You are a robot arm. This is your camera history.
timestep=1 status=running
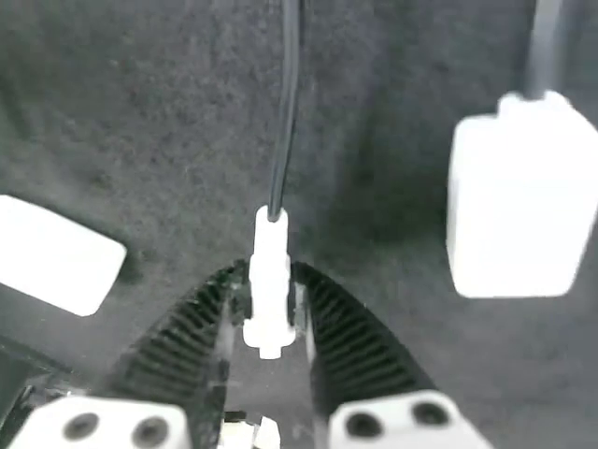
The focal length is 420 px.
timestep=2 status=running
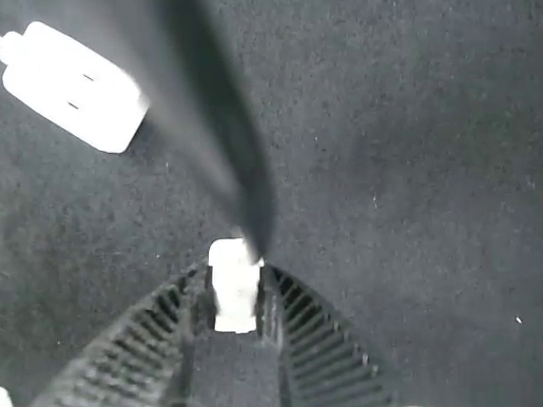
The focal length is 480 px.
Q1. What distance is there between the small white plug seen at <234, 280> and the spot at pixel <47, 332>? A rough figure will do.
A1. 13 centimetres or so.

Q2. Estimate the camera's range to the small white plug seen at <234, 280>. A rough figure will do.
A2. Estimated at 12 centimetres.

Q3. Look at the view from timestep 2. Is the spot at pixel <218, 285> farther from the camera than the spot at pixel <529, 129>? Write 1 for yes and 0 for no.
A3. 0

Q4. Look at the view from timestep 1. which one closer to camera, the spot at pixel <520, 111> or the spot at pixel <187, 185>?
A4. The spot at pixel <520, 111> is in front.

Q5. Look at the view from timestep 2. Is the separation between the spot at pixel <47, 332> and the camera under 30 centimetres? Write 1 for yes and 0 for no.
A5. 1

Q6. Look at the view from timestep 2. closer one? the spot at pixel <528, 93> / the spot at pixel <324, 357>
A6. Pretty sure it's the spot at pixel <324, 357>.

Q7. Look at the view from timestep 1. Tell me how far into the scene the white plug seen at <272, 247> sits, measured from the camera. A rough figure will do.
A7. 12 centimetres from the camera.

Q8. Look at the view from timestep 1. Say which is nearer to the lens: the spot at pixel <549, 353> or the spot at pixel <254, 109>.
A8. Should be the spot at pixel <254, 109>.

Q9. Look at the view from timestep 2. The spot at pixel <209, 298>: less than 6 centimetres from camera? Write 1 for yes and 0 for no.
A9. 0

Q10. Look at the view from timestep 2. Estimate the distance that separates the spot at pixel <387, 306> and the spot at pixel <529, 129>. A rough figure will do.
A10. It's about 9 centimetres.

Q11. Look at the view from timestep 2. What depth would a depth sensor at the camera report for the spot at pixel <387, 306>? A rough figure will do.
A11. Maybe 21 centimetres.

